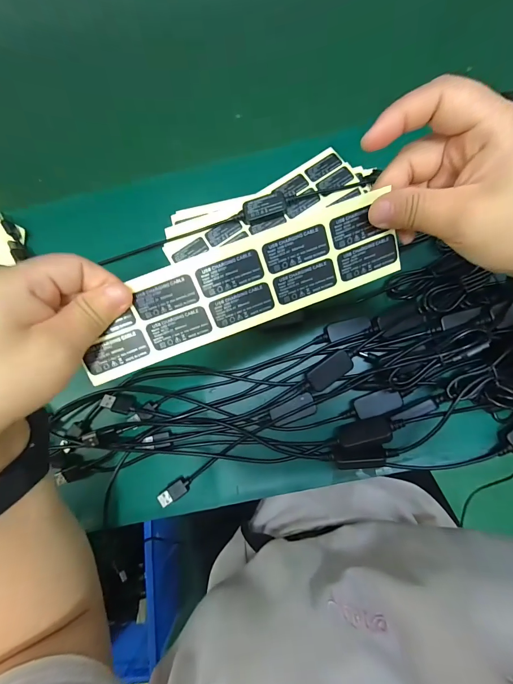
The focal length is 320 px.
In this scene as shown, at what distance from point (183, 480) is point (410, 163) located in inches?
11.76

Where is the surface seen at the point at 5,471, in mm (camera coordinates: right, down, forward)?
(-137, 70, 172)

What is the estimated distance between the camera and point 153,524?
0.77 m

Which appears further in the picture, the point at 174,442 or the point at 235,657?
the point at 174,442

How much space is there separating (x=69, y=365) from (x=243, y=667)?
0.17m

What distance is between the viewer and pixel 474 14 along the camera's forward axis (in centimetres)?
50.9

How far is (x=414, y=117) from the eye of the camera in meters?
0.15

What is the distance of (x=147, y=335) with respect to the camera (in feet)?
0.63

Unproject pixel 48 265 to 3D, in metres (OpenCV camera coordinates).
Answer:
(-0.104, -0.038, 0.157)

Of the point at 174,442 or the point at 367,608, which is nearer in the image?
the point at 367,608

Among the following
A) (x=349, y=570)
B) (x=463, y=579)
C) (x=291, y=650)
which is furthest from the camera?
(x=349, y=570)

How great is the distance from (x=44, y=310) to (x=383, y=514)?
380 mm

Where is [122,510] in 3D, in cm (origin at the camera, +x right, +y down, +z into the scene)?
(-12.6, 15.8, 29.7)

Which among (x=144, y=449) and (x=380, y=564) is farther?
(x=144, y=449)

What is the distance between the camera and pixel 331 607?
0.19 meters

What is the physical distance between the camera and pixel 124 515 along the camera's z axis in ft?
0.97

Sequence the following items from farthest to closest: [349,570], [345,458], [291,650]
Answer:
1. [345,458]
2. [349,570]
3. [291,650]

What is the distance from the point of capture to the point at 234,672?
15.7 cm

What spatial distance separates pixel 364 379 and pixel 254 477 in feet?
0.46

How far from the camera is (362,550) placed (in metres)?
0.25

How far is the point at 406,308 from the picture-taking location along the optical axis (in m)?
0.29

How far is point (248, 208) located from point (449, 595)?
0.33 meters

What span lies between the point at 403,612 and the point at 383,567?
3.4 cm
